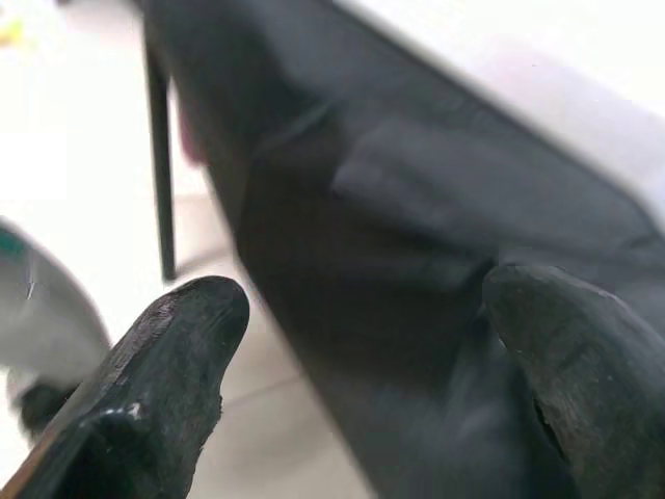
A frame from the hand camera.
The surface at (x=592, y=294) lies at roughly 3 inches from the camera.
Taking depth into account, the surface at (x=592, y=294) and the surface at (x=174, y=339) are 3 inches apart.
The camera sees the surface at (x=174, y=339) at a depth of 3 inches.
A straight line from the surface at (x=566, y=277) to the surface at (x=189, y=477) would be 3 inches long.
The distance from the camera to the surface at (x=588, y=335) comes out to 3 inches.
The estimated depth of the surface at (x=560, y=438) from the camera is 3 inches.
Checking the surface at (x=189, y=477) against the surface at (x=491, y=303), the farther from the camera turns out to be the surface at (x=491, y=303).
